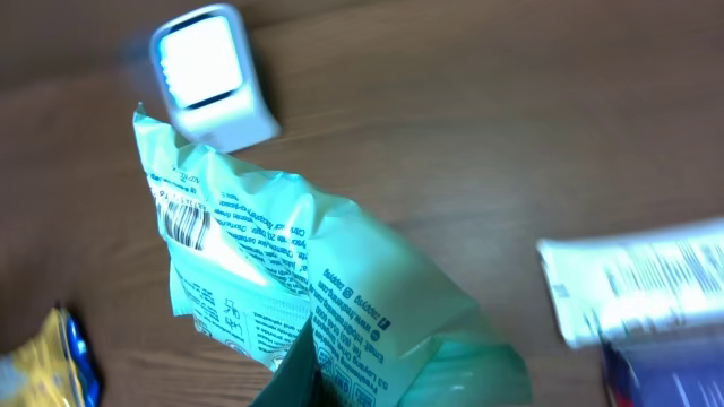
How long would a straight line from the surface at (x=474, y=213) to the surface at (x=515, y=138) be in m? Tell me briefly.
Answer:
About 0.079 metres, straight-line.
0.8 metres: is the surface at (x=474, y=213) farther than that from the camera?
Answer:
nope
Is the gap between the camera and the surface at (x=570, y=51) smaller than 0.2 metres?
Answer:
nope
Quick one: the surface at (x=79, y=338) nearer the lens than the surface at (x=623, y=29)?
Answer:
nope
what depth is the surface at (x=515, y=138) at
[m] Tell me briefly.
Answer:
0.335 metres from the camera.
distance from camera to the surface at (x=550, y=28) in m? Answer in a sentence.
Answer:
I'd estimate 0.353 metres.
From where this photo was taken, how far away is the surface at (x=591, y=268) in m? Tell me briefly.
Answer:
About 0.277 metres.
